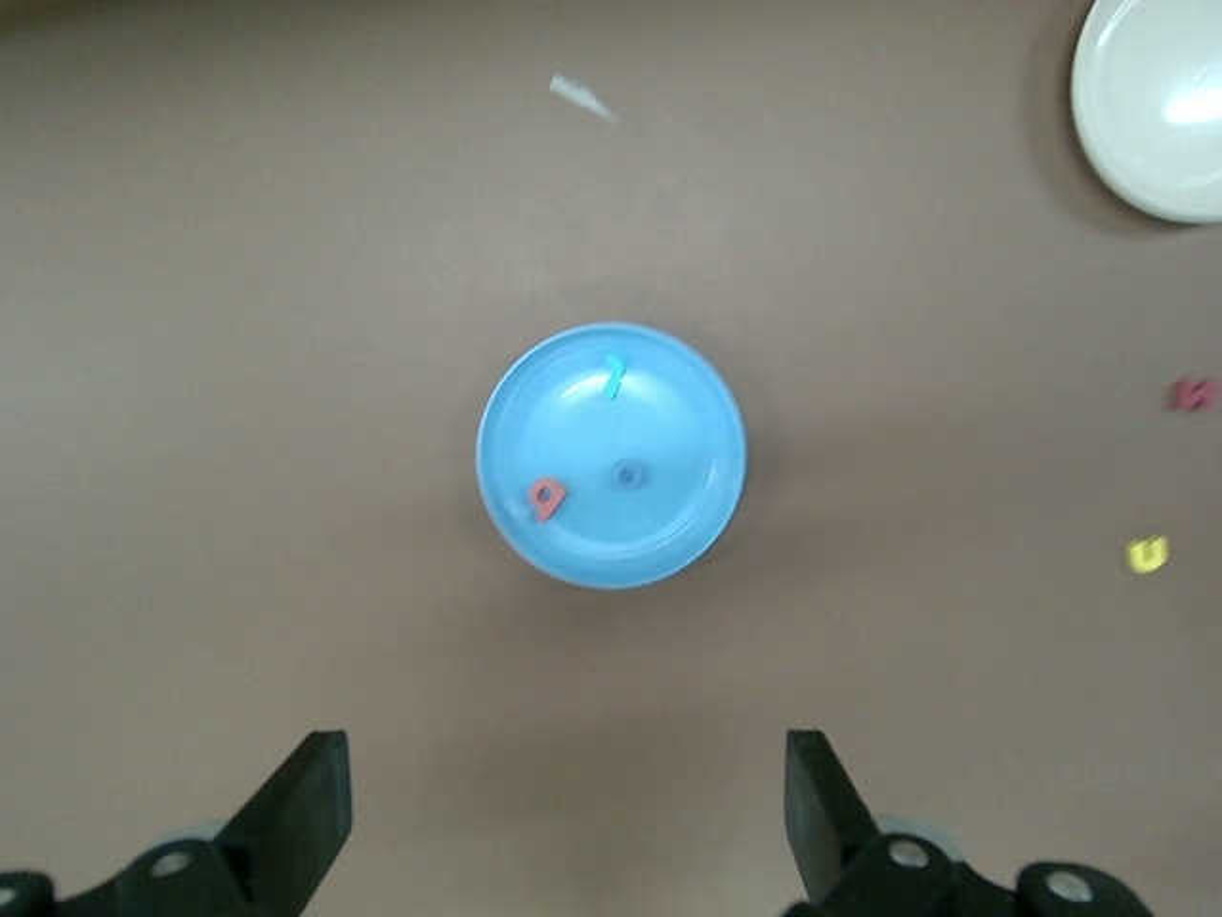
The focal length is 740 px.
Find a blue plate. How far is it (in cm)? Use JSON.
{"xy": [613, 440], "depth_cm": 56.3}
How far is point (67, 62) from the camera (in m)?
0.528
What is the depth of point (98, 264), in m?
0.552
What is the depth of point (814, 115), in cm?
52.5
